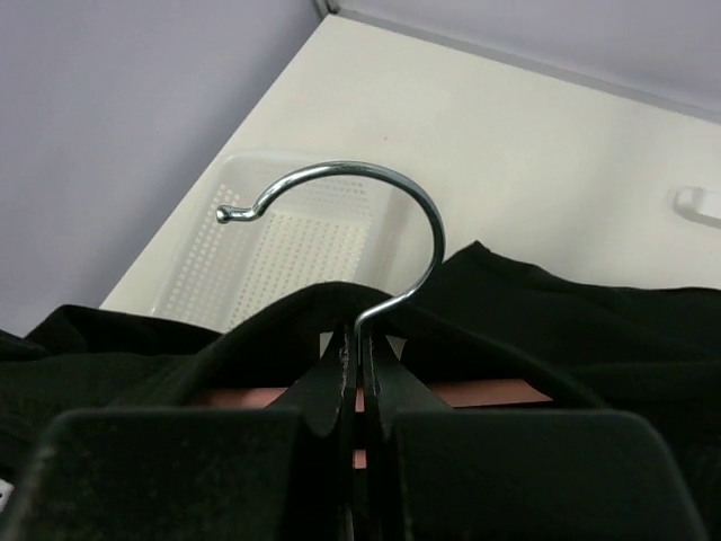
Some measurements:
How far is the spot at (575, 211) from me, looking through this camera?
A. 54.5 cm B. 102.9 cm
A
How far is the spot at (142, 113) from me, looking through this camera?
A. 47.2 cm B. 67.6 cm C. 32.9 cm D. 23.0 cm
B
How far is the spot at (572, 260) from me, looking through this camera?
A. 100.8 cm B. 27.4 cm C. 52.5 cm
C
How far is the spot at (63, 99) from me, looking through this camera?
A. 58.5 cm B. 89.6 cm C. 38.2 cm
A
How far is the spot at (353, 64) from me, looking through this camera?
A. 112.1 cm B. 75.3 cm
B
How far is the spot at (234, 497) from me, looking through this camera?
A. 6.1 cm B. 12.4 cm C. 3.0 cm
C
